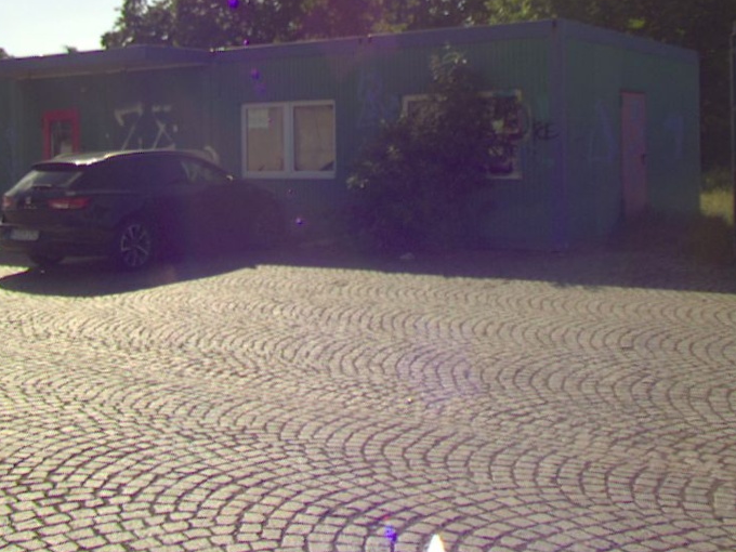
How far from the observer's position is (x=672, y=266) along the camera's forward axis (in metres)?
12.0

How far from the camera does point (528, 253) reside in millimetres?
13557

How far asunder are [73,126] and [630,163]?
10.9m

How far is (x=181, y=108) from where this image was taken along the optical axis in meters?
17.5

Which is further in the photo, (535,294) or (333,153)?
(333,153)

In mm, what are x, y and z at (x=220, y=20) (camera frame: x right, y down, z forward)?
(-6425, -10784, 45742)

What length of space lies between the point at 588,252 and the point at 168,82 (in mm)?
7757

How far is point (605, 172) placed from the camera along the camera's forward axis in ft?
50.4

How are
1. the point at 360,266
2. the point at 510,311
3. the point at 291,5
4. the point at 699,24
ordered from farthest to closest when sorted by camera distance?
1. the point at 291,5
2. the point at 699,24
3. the point at 360,266
4. the point at 510,311

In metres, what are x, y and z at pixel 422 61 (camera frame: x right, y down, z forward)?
(0.76, -2.92, 15.02)

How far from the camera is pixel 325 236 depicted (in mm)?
15159

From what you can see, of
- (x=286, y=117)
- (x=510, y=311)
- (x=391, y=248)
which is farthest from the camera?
(x=286, y=117)

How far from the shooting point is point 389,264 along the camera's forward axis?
12765 mm

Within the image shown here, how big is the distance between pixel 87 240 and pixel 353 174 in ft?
15.6

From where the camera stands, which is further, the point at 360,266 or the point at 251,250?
the point at 251,250

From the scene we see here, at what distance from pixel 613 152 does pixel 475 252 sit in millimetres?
3089

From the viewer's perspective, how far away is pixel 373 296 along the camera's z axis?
10303mm

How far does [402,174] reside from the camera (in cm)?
1373

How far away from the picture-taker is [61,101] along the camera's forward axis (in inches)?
754

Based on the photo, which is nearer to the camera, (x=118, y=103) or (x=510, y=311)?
(x=510, y=311)

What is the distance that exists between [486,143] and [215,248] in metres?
3.99

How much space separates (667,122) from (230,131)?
22.9 ft

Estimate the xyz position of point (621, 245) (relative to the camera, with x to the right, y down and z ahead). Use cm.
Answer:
(325, -42, 1444)
